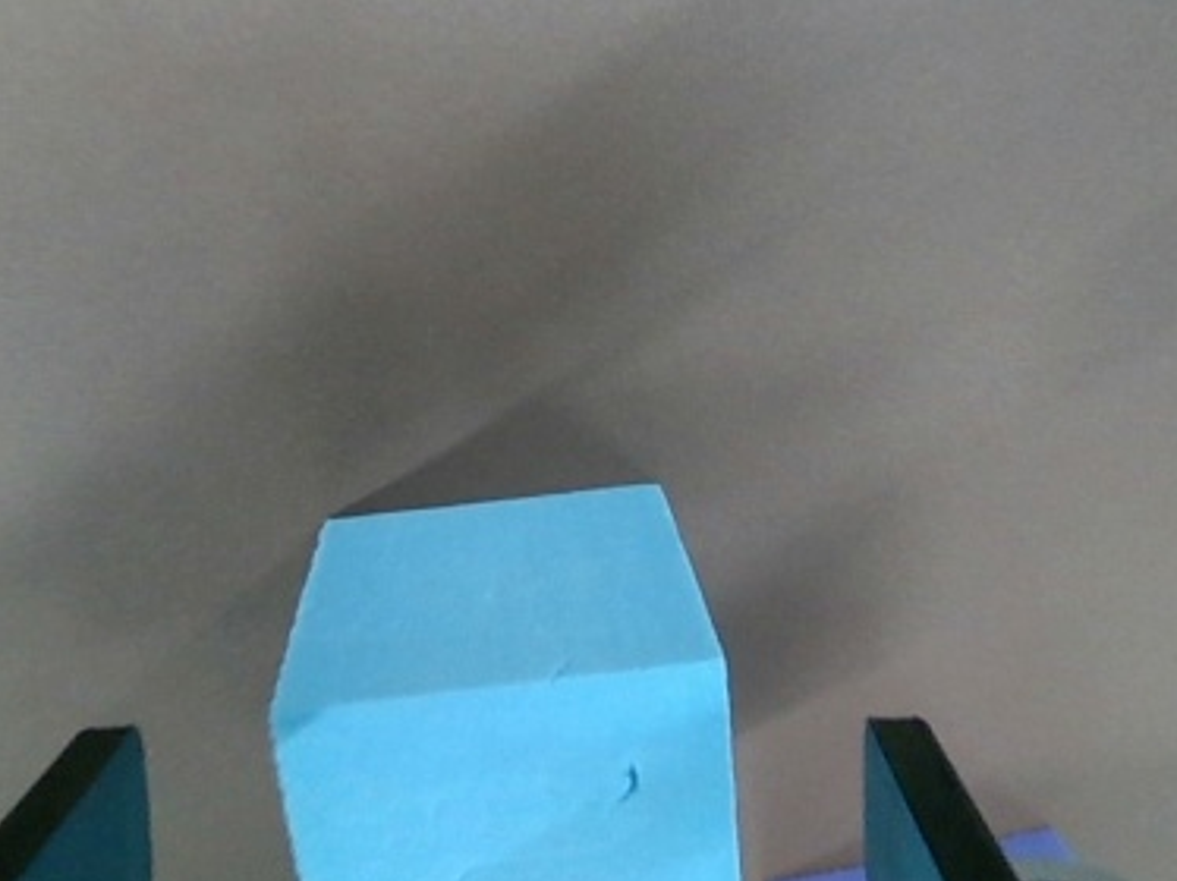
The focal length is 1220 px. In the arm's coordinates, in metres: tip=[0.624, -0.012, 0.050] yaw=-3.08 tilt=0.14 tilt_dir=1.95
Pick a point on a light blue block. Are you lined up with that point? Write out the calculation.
Light blue block: at (498, 712)
Spot straight below the gripper: (506, 743)
Error right in the image ≈ 0.000 m
Error up in the image ≈ 0.009 m
Image right, in the arm's axes = (cos(yaw), sin(yaw)) = (cos(-3.08), sin(-3.08)) = (-0.998, -0.062)
Image up, in the arm's axes = (-sin(yaw), cos(yaw)) = (0.062, -0.998)
Move = error right * image right + error up * image up = 0.000 * (-0.998, -0.062) + 0.009 * (0.062, -0.998) = (0.001, -0.009) m
Target = tip + move = (0.624, -0.012) + (0.001, -0.009) = (0.625, -0.021) m
Length of the move = sqrt(0.001^2 + (-0.009)^2) = 0.009 m
Lined up (within 0.02 m)? 0.009 < 0.02, so yes
